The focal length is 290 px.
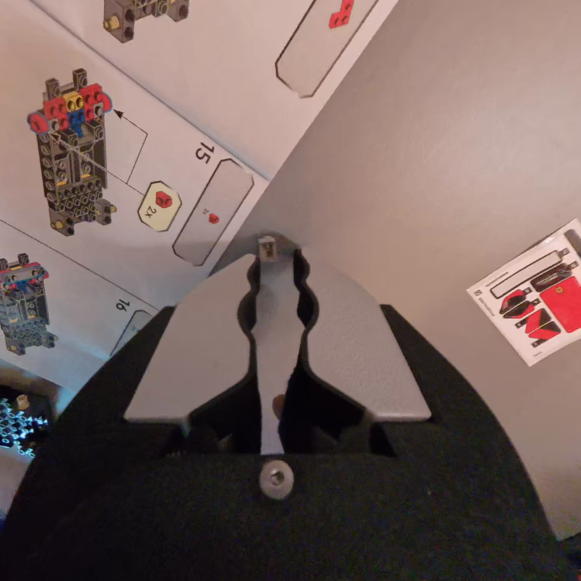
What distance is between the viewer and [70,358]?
0.180m

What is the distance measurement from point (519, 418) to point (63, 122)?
0.292 meters

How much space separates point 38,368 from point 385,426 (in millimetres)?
219

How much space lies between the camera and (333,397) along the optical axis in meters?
0.068

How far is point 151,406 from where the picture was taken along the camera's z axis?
0.066 m

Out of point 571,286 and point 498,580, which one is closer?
point 498,580

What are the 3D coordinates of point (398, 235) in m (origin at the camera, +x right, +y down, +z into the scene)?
(0.050, -0.026, 0.138)

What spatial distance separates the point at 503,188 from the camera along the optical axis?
4.99 inches

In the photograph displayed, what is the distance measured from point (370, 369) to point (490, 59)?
0.395 ft

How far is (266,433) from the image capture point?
8.23 inches

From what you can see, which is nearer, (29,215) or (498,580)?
(498,580)

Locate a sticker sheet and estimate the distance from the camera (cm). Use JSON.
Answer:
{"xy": [548, 295], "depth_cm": 15.1}

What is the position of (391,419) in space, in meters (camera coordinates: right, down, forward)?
(0.021, 0.028, 0.065)

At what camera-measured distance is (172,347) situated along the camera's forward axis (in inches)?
3.13

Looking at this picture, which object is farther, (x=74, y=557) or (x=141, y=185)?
(x=141, y=185)

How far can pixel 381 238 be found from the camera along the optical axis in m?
0.139

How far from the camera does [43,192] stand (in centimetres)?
13.1

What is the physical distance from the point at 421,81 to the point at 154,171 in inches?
4.48
